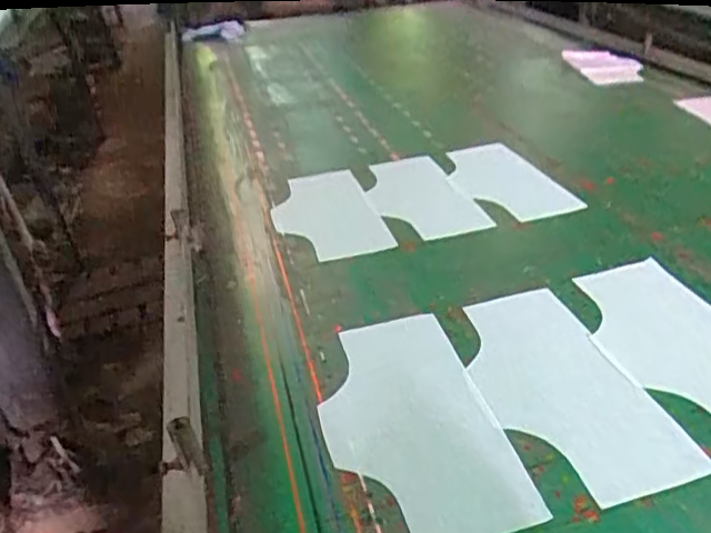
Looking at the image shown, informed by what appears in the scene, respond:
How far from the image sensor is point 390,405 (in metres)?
0.72

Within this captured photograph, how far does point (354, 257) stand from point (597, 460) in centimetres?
50.6

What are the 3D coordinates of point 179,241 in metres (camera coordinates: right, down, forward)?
(-0.296, -0.042, 1.135)

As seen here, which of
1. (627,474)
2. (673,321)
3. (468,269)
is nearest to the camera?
(627,474)

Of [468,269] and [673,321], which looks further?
[468,269]

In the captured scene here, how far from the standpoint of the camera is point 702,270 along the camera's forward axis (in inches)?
35.31

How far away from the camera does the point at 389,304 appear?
93.2cm

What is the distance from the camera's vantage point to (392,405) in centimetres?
71.6

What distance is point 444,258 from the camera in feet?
3.28

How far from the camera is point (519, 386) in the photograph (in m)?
0.71

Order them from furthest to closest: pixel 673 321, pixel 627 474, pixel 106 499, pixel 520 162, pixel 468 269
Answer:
pixel 106 499 → pixel 520 162 → pixel 468 269 → pixel 673 321 → pixel 627 474

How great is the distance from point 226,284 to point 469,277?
0.37 metres

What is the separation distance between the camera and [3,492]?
5.834ft

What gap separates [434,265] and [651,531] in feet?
1.69

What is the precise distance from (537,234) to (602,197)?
0.24 meters

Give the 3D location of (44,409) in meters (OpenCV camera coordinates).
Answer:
(-0.819, 0.378, 1.803)

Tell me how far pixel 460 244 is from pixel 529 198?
18.85 inches

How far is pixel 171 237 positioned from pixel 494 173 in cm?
67.5

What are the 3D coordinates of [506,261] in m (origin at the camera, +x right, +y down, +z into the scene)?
(0.221, -0.007, 0.954)

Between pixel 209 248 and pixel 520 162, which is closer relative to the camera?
pixel 209 248

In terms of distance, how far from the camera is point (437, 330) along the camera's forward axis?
0.81 metres

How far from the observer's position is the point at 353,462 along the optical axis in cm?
64.9
